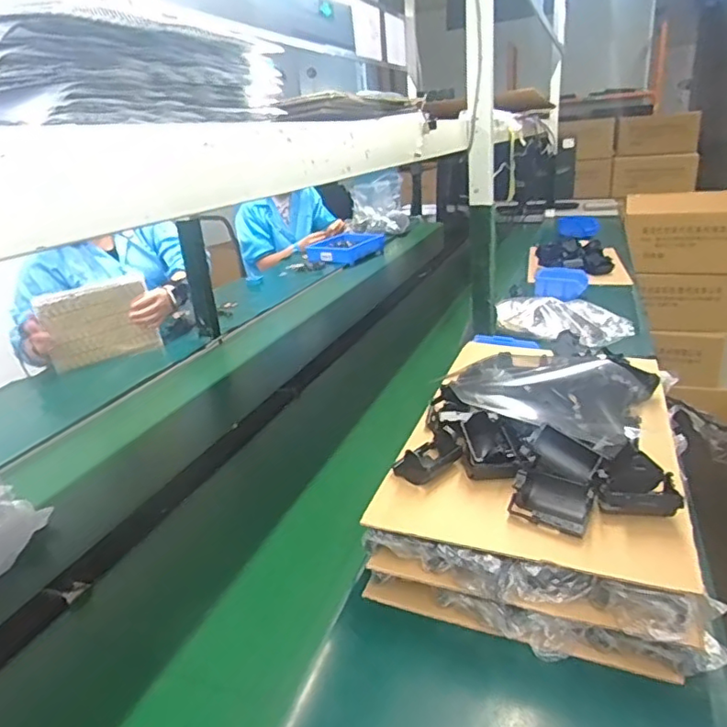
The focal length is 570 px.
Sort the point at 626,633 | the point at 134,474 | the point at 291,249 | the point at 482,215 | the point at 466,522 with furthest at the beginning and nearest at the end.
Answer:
the point at 291,249
the point at 134,474
the point at 482,215
the point at 466,522
the point at 626,633

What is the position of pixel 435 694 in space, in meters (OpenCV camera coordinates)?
(0.063, 0.287, 0.496)

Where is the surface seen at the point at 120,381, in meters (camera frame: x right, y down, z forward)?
(-0.572, 0.042, 1.346)

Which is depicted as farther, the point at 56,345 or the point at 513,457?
the point at 56,345

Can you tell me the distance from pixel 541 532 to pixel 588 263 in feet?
4.256

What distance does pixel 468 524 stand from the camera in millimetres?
554

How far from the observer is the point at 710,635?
50.0 centimetres

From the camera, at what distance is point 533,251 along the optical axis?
1.798 m

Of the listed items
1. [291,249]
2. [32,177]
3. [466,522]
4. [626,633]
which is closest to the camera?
[32,177]

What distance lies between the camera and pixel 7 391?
1270 millimetres

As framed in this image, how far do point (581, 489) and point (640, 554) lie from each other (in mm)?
74

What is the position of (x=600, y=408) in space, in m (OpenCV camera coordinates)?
(0.276, 0.053, 0.665)

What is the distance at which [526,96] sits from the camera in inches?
62.59

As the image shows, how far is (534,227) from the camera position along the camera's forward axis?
8.489ft

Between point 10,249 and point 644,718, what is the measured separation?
57.0cm

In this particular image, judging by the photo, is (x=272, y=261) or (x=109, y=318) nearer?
(x=109, y=318)

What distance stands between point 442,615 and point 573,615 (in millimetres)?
124

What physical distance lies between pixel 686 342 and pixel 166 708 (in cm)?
251.2

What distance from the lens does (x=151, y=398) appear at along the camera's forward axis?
1265 millimetres

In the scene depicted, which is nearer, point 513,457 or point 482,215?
point 513,457

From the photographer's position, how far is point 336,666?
51.3 cm

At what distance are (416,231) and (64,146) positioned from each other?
2505 mm

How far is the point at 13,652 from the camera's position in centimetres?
59.1
